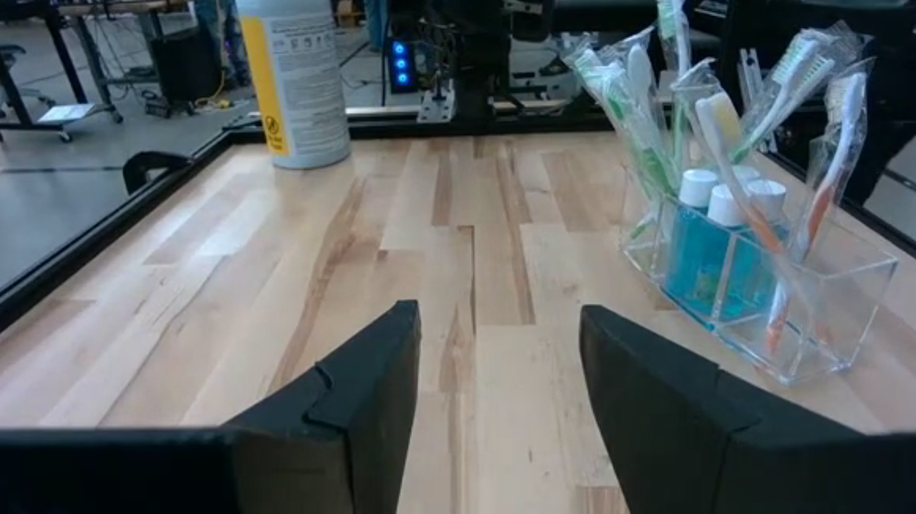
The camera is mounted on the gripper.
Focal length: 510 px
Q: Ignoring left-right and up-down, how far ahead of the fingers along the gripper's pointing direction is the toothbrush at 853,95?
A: about 18.6 centimetres
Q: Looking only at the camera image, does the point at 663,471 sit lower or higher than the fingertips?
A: lower
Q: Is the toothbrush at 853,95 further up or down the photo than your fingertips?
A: up
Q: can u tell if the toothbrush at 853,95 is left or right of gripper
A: right
